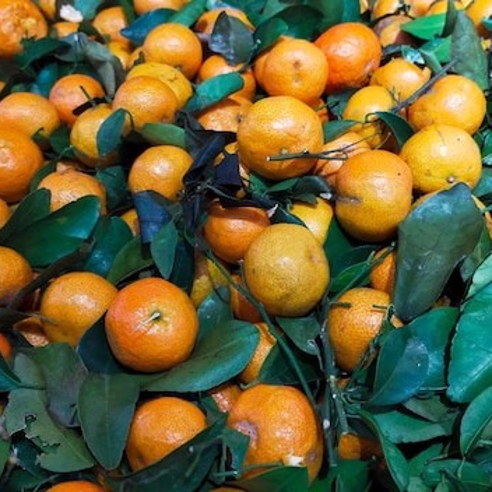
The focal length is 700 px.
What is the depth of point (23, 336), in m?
0.458
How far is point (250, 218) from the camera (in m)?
0.461
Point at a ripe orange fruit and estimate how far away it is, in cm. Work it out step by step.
Location: (277, 428)
Endpoints: (241, 394), (319, 467)
Span in pixels = sqrt((319 - 241)^2 + (467 - 394)^2) = 107 px
Actual span ≈ 6.0 cm
Depth = focal length * actual span / span in pixels = 700 * 6.0 / 107 = 39.3 cm
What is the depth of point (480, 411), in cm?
38.6
